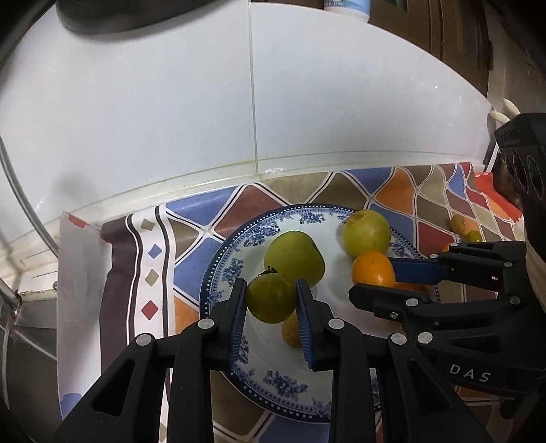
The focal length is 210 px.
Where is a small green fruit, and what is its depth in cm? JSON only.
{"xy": [271, 298], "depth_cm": 9.9}
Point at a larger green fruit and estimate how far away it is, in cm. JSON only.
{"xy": [294, 257], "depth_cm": 15.1}
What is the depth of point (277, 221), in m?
0.228
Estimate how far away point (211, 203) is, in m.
0.212
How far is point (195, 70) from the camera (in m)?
0.143
